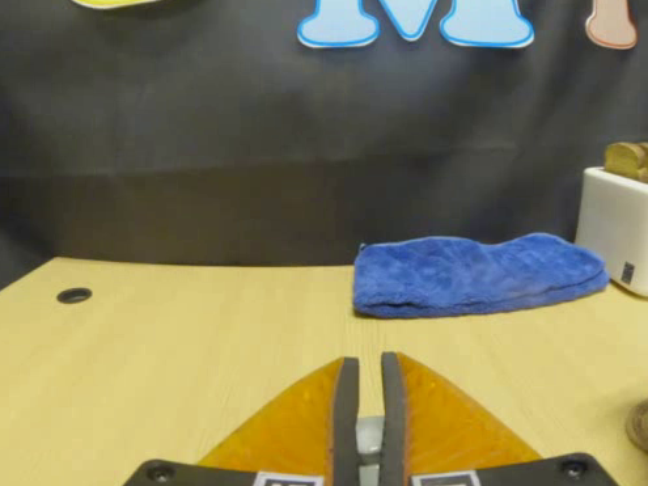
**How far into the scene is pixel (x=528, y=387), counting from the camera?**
34.9 centimeters from the camera.

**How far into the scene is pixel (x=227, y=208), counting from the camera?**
64.9 centimeters from the camera.

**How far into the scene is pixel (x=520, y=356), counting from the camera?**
40.2 centimeters from the camera.

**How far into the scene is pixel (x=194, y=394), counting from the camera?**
37.2 centimeters from the camera.

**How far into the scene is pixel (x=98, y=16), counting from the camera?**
51.3 centimeters from the camera.

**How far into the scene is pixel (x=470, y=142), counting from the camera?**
60.8 centimeters from the camera.

